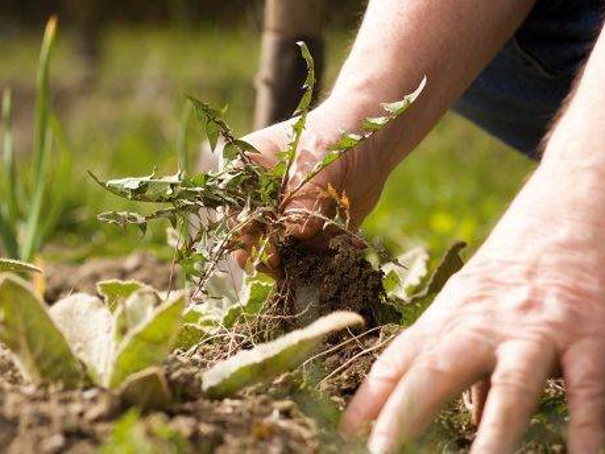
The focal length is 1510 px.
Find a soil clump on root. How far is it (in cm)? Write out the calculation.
Pixel: (326, 283)
Opposite edges: (277, 284), (381, 280)
Apparent span = sqrt((381 - 277)^2 + (284 - 280)^2) = 104 px
Actual span ≈ 7.0 cm
Distance = focal length * actual span / apparent span = 1510 * 7.0 / 104 = 101.6 cm
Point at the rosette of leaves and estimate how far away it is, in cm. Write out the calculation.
Pixel: (235, 188)
Opposite edges: (108, 222), (425, 82)
Apparent span = sqrt((425 - 108)^2 + (222 - 82)^2) = 347 px
Actual span ≈ 22.9 cm
Distance = focal length * actual span / apparent span = 1510 * 22.9 / 347 = 99.7 cm
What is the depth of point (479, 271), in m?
0.897
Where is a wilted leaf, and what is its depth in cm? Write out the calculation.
Pixel: (273, 355)
Opposite edges: (203, 389), (357, 314)
Apparent span = sqrt((357 - 203)^2 + (389 - 314)^2) = 171 px
Actual span ≈ 10.1 cm
Distance = focal length * actual span / apparent span = 1510 * 10.1 / 171 = 89.2 cm
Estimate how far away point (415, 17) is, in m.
1.137
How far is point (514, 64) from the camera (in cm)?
146.6
